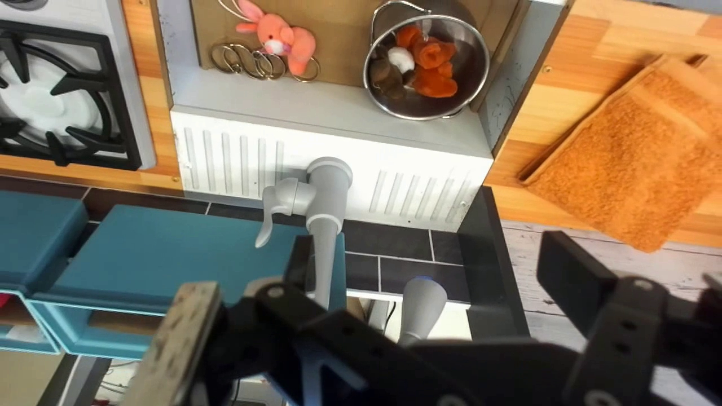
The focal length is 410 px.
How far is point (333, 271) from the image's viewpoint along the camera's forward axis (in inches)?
14.92

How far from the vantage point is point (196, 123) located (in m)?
0.402

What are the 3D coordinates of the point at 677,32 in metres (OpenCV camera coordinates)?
(0.251, -0.135, 0.327)

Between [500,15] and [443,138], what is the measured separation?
0.421ft

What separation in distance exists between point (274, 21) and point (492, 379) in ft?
1.323

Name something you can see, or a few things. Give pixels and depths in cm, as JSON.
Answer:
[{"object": "orange plush toy", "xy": [434, 61], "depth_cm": 39.9}, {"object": "pink plush toy", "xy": [290, 42], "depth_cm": 40.3}]

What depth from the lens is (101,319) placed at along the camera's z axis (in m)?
0.409

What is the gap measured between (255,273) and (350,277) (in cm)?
10.8

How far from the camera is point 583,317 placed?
0.132 meters

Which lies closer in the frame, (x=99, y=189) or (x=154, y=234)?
(x=154, y=234)

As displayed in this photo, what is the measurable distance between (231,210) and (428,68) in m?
0.263

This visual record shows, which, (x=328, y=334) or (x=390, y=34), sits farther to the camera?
(x=390, y=34)

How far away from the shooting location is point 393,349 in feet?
0.277

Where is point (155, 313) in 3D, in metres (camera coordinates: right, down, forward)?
(-0.165, 0.089, 0.334)

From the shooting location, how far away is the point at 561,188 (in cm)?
41.2

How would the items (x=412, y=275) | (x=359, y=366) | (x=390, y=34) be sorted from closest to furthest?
1. (x=359, y=366)
2. (x=390, y=34)
3. (x=412, y=275)

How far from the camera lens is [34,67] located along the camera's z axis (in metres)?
0.342

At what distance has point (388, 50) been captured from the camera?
0.405m
